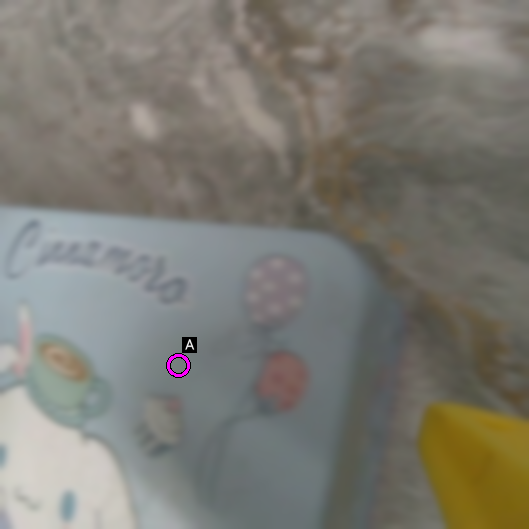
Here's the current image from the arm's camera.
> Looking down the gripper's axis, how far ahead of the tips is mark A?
about 1.6 cm
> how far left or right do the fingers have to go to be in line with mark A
left by 0.7 cm
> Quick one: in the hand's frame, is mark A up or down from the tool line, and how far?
up by 0.4 cm
